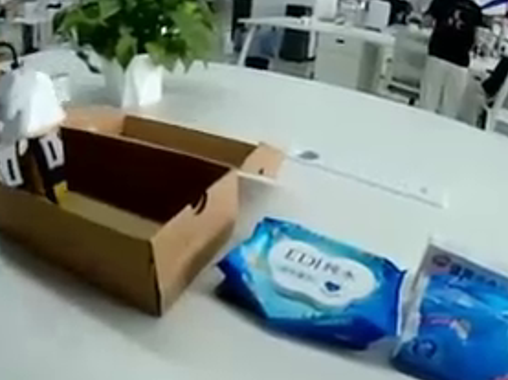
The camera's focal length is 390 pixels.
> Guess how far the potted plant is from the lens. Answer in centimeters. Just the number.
72.9
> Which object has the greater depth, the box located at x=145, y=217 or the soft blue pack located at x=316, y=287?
box
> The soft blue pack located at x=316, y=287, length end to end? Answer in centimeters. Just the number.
16.8
